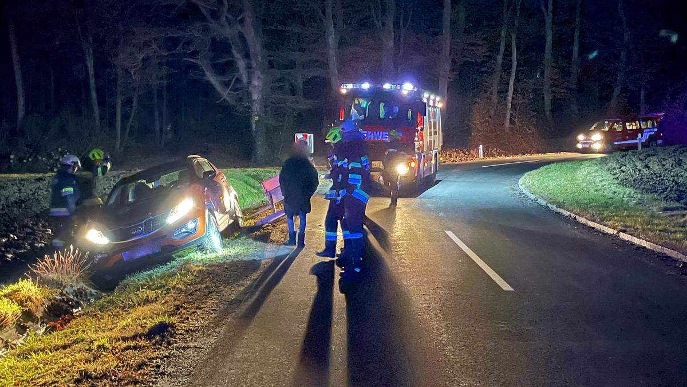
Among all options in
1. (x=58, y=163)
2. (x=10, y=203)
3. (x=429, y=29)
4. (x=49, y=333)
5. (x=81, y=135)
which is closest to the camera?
(x=49, y=333)

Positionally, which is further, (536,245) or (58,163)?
(58,163)

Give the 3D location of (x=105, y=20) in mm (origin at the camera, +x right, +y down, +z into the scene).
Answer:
(-12942, -9384, 30422)

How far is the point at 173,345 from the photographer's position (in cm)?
521

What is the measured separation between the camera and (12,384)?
446 centimetres

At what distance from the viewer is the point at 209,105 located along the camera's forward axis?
161ft

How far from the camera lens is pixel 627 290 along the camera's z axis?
267 inches

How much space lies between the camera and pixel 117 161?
3234 cm

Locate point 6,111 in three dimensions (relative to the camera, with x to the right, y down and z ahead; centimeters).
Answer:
(-2401, -582, 3988)

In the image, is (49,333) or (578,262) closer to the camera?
(49,333)

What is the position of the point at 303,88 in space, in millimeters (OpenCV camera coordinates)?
(-2704, -7159, 38094)

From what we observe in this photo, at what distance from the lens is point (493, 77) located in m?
39.8

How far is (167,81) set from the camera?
141 ft

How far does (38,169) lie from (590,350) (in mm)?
23484

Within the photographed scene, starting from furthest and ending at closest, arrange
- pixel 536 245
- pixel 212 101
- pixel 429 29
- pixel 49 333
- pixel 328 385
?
pixel 212 101 → pixel 429 29 → pixel 536 245 → pixel 49 333 → pixel 328 385

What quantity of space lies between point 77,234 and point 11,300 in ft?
7.55

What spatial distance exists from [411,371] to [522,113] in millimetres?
39815

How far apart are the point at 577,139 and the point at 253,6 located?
69.9ft

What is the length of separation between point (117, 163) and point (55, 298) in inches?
1056

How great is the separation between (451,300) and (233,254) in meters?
3.78

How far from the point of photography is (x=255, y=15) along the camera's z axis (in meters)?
28.0

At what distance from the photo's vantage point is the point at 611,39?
145 ft
